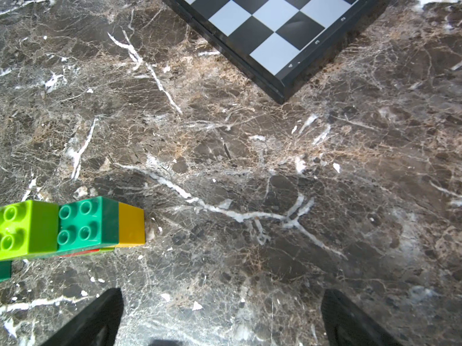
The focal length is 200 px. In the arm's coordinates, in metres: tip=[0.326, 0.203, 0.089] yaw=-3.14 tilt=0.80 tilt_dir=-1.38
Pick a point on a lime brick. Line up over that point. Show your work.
Lime brick: pixel (21, 224)
Spot straight below the gripper: (238, 278)
Error right in the picture: about -0.124 m
Error up in the picture: about 0.032 m
Picture right, in the arm's axes = (cos(yaw), sin(yaw)) = (cos(-3.14), sin(-3.14)) = (-1.000, -0.002)
Picture up, in the arm's axes = (-sin(yaw), cos(yaw)) = (0.002, -1.000)
Move = error right * picture right + error up * picture up = -0.124 * (-1.000, -0.002) + 0.032 * (0.002, -1.000) = (0.124, -0.032) m
Target = tip + move = (0.326, 0.203) + (0.124, -0.032) = (0.450, 0.171) m
Distance to move = sqrt(0.124^2 + (-0.032)^2) = 0.128 m
Lined up already (within 0.02 m)? 0.128 >= 0.02, so no
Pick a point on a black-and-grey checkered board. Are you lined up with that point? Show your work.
Black-and-grey checkered board: pixel (269, 28)
Spot straight below the gripper: (238, 278)
Error right in the picture: about 0.037 m
Error up in the picture: about 0.210 m
Picture right, in the arm's axes = (cos(yaw), sin(yaw)) = (cos(-3.14), sin(-3.14)) = (-1.000, -0.002)
Picture up, in the arm's axes = (-sin(yaw), cos(yaw)) = (0.002, -1.000)
Move = error right * picture right + error up * picture up = 0.037 * (-1.000, -0.002) + 0.210 * (0.002, -1.000) = (-0.037, -0.210) m
Target = tip + move = (0.326, 0.203) + (-0.037, -0.210) = (0.289, -0.007) m
Distance to move = sqrt((-0.037)^2 + (-0.210)^2) = 0.213 m
Lined up (within 0.02 m)? 0.213 >= 0.02, so no
